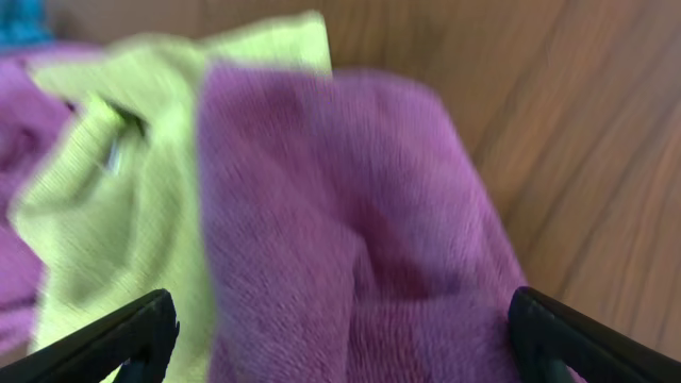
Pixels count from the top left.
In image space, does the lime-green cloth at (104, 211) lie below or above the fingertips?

In the image, the lime-green cloth at (104, 211) is above the fingertips.

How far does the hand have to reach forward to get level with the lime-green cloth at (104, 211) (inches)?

2.7 in along the approach axis.

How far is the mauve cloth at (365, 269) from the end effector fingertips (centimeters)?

1.6 cm away.

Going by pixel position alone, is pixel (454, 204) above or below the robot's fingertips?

In the image, pixel (454, 204) is above the robot's fingertips.

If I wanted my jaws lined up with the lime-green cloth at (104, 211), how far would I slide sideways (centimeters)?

Maybe 10.9 cm to the left.

